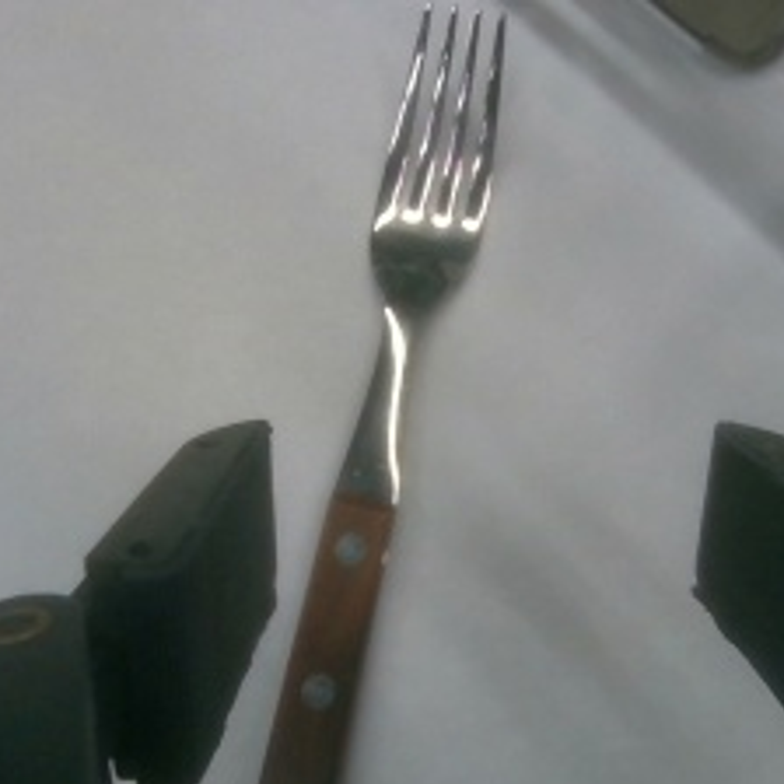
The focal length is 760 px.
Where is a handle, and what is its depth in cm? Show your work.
Pixel: (323, 666)
Opposite edges: (287, 664), (359, 681)
Apparent size = √((359 - 287)² + (681 - 664)²) = 74 px
Actual size ≈ 1.4 cm
Depth = focal length × actual size / apparent size = 760 × 1.4 / 74 = 14.4 cm
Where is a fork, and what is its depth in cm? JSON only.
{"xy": [439, 180], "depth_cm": 17.5}
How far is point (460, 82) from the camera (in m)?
0.180
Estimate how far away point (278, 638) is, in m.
0.155
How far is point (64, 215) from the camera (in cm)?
17.4
